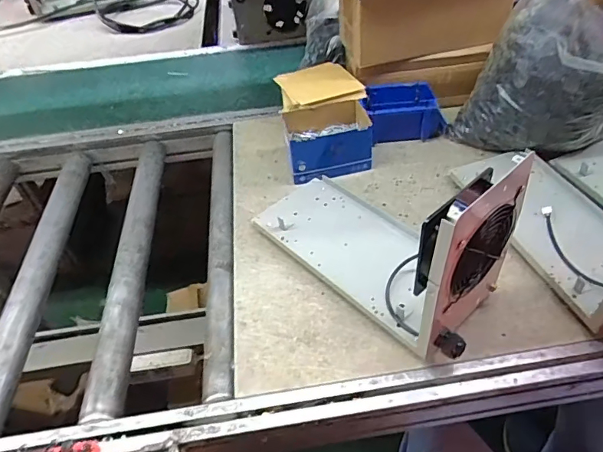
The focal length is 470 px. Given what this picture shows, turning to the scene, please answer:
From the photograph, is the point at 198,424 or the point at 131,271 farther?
the point at 131,271

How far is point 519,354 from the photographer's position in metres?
0.559

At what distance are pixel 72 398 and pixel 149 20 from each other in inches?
42.70

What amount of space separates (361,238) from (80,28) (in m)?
1.194

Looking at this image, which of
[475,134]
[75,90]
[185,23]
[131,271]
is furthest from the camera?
[185,23]

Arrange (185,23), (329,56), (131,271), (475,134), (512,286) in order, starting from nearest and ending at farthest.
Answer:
(512,286) < (131,271) < (475,134) < (329,56) < (185,23)

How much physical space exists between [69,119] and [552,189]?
3.347 ft

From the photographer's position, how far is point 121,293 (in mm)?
702

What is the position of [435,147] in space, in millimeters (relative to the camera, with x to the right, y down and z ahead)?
(255, -149, 875)

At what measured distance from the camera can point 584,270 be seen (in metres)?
0.629

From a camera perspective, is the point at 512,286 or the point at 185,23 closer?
the point at 512,286

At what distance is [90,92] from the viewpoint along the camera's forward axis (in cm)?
117.5

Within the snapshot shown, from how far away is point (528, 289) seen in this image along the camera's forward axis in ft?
2.029

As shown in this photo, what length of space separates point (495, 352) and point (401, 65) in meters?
0.569

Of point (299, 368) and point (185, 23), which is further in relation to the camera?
point (185, 23)

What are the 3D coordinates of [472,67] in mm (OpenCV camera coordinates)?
(336, -313, 901)

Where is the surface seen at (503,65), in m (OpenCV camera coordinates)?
(0.340, -0.270, 0.768)

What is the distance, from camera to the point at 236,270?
2.287 feet

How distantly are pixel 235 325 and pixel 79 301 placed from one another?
1.227 metres

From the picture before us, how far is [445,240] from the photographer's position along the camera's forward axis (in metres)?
0.416

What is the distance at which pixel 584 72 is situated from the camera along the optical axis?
67.9 centimetres

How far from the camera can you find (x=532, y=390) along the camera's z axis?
1.803ft

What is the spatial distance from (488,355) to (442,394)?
7.8cm
